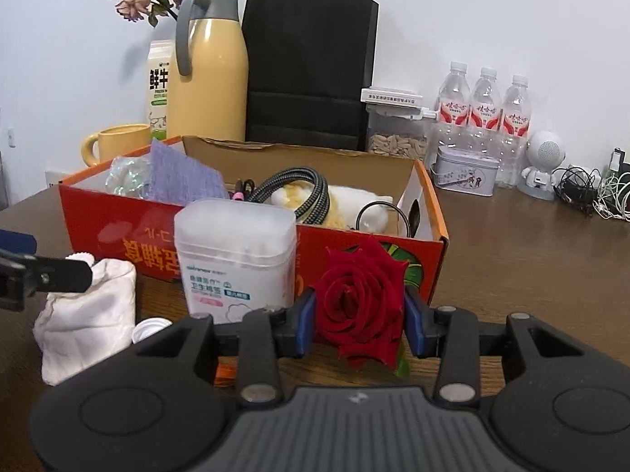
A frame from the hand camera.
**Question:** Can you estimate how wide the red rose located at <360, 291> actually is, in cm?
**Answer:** 3.3 centimetres

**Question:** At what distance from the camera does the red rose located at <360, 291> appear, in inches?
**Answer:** 4.9 inches

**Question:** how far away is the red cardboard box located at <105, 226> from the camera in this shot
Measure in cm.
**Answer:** 21.5 centimetres

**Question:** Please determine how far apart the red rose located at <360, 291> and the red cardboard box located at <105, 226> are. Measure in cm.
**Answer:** 22.4 centimetres

